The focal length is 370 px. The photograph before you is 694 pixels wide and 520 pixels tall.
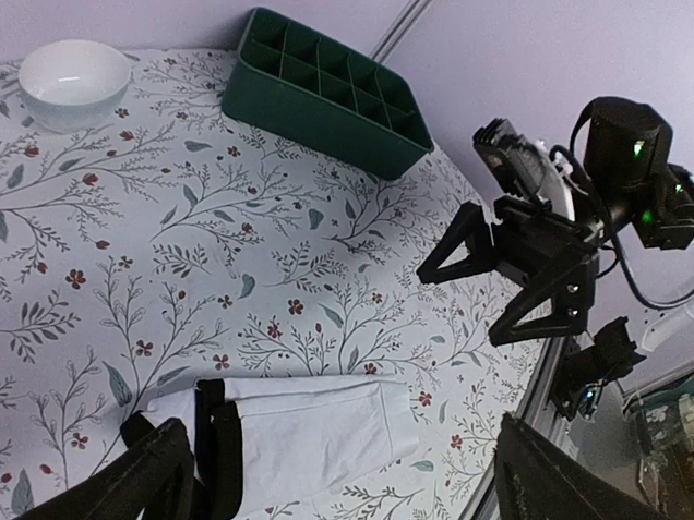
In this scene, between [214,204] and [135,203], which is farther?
[214,204]

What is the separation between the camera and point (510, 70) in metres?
0.651

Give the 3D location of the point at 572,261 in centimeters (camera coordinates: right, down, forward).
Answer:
(14.0, 0.1, 20.3)

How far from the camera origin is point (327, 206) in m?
0.448

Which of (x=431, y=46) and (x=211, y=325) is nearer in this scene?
(x=211, y=325)

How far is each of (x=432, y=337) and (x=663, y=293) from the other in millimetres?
592

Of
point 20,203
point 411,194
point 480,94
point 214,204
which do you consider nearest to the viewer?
point 20,203

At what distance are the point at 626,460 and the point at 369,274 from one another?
2.345ft

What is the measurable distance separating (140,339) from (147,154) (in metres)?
0.199

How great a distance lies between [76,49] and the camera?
27.5cm

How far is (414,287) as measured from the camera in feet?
1.499

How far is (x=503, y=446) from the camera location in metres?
0.089

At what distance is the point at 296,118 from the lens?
0.442 meters

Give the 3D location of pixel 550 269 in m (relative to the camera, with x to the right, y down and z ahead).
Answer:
(0.129, 0.007, 0.212)

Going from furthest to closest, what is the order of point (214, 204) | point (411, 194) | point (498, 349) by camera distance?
point (411, 194)
point (498, 349)
point (214, 204)

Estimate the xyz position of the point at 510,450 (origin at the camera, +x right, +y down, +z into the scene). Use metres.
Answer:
(0.043, 0.051, 0.084)

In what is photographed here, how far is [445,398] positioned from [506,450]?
1.066ft

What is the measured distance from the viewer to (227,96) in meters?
0.415

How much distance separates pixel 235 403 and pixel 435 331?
0.269 m

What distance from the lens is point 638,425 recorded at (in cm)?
60.7

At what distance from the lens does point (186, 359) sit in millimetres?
261

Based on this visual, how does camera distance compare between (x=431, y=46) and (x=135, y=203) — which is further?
(x=431, y=46)

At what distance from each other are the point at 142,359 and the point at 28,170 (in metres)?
0.210
